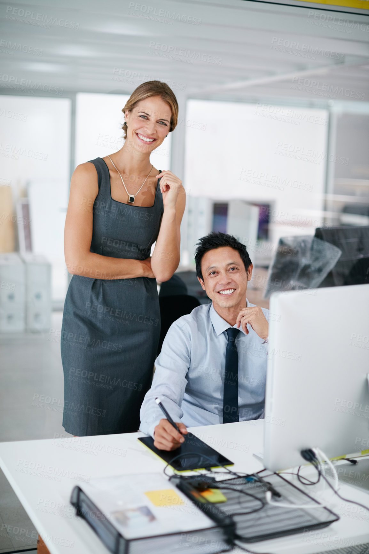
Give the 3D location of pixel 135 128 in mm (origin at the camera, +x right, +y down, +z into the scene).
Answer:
(-196, -594, 2145)

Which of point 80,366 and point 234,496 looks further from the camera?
point 80,366

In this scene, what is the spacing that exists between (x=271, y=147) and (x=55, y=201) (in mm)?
1381

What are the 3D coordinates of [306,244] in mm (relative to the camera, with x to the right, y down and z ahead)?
(799, -212, 3512)

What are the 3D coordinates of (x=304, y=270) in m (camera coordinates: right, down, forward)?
(0.78, -0.04, 3.49)

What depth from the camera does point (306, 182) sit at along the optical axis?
3.48 m

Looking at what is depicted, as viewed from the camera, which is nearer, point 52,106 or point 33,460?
point 33,460

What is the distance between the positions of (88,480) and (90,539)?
217 millimetres

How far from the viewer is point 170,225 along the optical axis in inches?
87.2

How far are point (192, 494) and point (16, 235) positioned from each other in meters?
1.91

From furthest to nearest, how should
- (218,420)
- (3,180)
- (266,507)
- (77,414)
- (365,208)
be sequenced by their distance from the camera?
1. (365,208)
2. (3,180)
3. (77,414)
4. (218,420)
5. (266,507)

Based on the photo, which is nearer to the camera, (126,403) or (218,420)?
(218,420)

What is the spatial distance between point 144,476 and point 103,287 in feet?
3.53

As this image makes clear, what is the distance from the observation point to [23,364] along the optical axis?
284 centimetres

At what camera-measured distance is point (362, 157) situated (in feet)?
12.7

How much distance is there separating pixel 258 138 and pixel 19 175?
56.8 inches

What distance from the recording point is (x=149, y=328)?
7.42 ft

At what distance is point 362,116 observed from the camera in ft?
12.3

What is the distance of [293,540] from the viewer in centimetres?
106

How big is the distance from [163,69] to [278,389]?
2279 millimetres

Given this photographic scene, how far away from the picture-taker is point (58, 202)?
9.11ft

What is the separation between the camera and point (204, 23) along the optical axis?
117 inches

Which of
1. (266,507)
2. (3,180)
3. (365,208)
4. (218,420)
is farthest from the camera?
(365,208)
